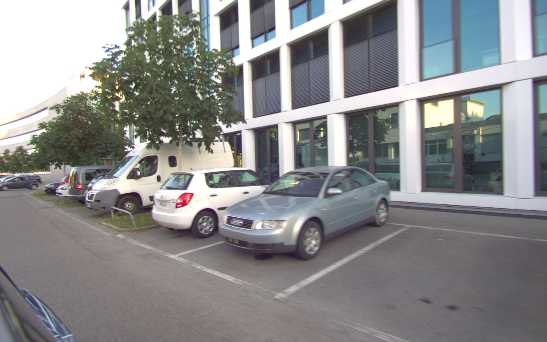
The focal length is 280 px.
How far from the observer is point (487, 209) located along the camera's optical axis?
7.64m

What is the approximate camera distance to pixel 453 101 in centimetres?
846

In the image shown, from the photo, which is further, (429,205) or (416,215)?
(429,205)

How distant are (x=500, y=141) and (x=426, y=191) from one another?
234 cm

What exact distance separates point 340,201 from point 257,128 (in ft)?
31.2

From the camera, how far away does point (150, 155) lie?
9.93m

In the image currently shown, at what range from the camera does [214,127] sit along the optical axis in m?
8.75

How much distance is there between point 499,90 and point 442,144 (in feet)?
6.28

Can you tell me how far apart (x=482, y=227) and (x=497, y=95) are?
402cm

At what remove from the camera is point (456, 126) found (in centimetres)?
841

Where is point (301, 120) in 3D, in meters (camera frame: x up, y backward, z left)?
(2.08, -12.34, -1.39)

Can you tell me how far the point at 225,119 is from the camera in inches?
352

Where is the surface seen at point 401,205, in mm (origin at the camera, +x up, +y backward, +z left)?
(-1113, -9225, -4284)

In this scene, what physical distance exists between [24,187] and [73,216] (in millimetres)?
29311

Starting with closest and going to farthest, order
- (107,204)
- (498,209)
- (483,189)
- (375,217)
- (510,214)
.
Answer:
1. (375,217)
2. (510,214)
3. (498,209)
4. (483,189)
5. (107,204)

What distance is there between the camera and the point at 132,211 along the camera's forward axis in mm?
8755

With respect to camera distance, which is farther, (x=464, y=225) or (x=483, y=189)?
(x=483, y=189)

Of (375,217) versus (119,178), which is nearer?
(375,217)

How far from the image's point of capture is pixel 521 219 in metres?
6.40

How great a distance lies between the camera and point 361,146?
15.7m

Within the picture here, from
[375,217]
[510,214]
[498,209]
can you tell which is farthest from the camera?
[498,209]

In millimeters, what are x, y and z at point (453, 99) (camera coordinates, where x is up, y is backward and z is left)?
(2038, -8465, -5488)

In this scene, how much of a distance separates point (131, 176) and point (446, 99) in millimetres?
10200
